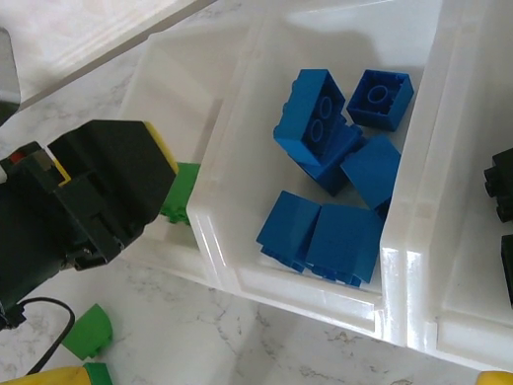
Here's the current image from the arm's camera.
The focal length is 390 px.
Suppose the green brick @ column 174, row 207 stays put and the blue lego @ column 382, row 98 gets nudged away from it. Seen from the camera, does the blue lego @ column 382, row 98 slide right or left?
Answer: right
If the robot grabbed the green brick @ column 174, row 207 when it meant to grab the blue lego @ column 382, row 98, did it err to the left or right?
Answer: left
